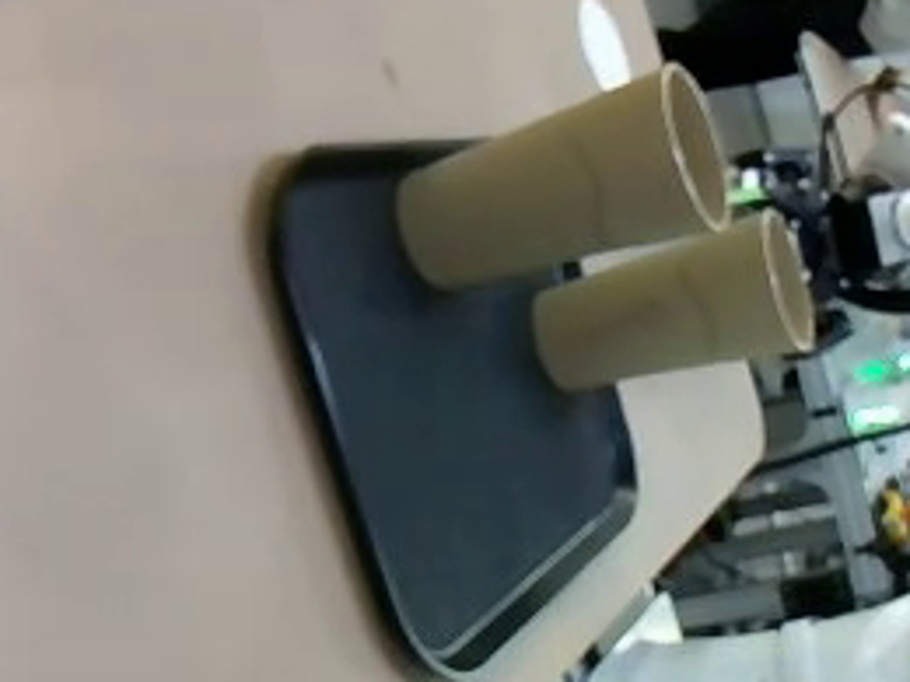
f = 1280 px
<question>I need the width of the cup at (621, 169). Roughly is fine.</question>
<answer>70 mm</answer>
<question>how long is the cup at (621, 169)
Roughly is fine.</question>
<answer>172 mm</answer>
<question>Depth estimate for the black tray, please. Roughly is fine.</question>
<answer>680 mm</answer>
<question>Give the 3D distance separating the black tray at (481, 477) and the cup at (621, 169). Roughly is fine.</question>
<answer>185 mm</answer>
